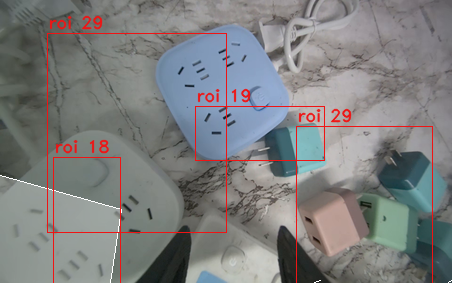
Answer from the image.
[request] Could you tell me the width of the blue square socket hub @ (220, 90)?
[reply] 98 millimeters.
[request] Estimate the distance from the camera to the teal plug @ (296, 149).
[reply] 139 millimeters.
